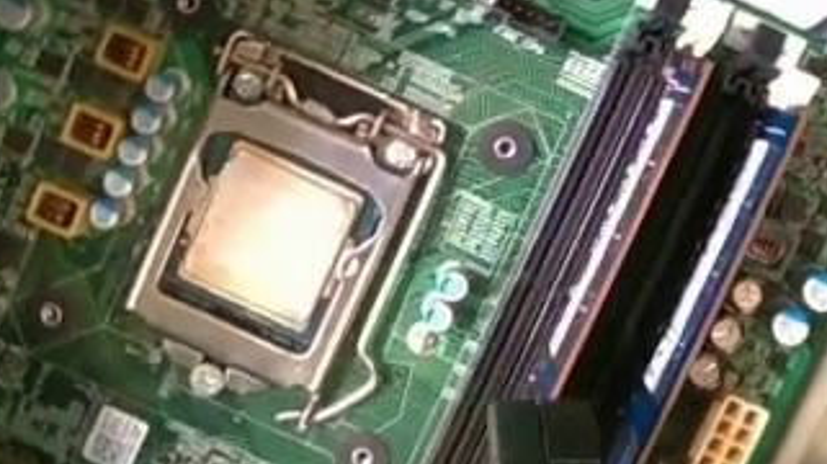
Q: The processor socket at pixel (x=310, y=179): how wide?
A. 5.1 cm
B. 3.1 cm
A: A
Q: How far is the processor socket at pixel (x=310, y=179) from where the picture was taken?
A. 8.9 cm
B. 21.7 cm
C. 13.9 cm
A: B
